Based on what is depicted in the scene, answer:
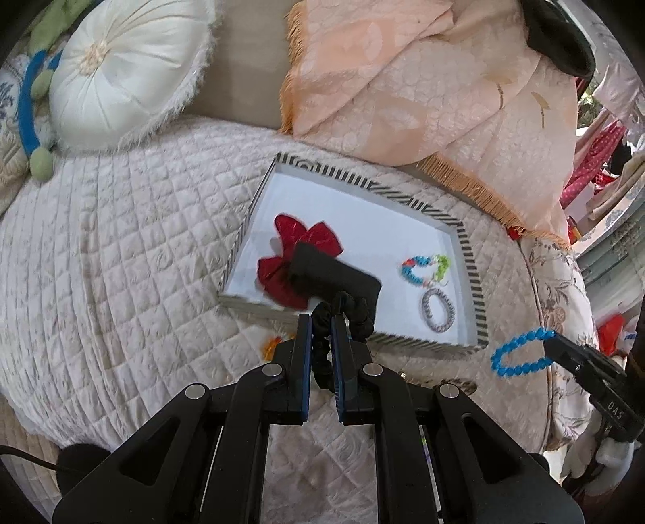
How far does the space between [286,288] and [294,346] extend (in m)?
0.153

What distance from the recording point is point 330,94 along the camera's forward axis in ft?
1.162

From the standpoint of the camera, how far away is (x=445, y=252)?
373 mm

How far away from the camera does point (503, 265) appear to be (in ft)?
1.394

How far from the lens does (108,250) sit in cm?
21.8

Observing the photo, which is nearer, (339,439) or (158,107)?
(339,439)

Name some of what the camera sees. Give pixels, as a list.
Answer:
- black scrunchie (347,315)

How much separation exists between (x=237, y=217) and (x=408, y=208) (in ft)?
0.858

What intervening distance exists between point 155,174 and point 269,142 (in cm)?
20.5

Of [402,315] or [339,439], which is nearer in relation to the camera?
[339,439]

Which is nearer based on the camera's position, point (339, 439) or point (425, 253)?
point (339, 439)

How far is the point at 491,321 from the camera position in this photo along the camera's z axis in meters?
0.332

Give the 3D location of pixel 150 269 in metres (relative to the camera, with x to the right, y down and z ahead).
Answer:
(-0.186, 0.005, 0.229)

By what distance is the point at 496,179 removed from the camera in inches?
16.90

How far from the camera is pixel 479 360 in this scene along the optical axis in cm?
28.7

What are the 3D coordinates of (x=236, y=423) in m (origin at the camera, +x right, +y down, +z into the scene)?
(-0.022, 0.043, 0.054)

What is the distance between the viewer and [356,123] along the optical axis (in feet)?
1.311

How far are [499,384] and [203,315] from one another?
414 millimetres
